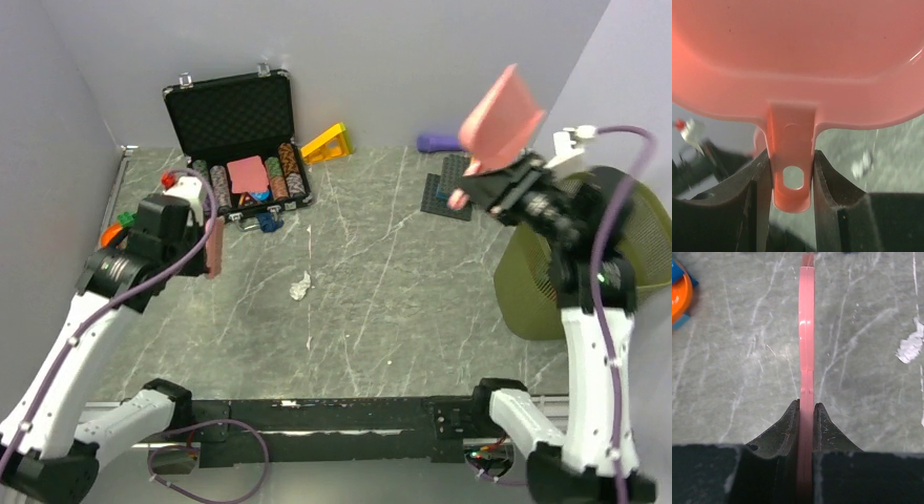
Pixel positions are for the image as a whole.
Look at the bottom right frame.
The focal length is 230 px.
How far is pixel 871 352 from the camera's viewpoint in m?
0.37

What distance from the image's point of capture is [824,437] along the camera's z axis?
0.09 m

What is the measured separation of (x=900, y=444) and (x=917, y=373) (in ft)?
0.41

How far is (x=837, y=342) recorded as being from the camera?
14.75 inches

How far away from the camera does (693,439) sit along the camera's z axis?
0.40 meters

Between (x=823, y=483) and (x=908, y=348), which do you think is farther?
(x=908, y=348)

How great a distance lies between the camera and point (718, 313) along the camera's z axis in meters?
0.39

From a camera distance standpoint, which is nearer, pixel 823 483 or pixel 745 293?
pixel 823 483

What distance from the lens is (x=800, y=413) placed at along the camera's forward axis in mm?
116

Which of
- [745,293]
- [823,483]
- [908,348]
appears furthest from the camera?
[745,293]

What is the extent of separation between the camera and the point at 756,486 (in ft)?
0.15

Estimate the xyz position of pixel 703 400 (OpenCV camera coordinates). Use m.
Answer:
(-0.158, 0.038, 0.397)

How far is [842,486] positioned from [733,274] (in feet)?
1.36

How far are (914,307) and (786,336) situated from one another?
220 millimetres

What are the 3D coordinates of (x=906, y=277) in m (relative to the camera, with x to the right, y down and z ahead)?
(0.181, -0.168, 0.361)

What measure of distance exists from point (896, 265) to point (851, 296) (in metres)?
0.09

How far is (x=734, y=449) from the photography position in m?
0.04
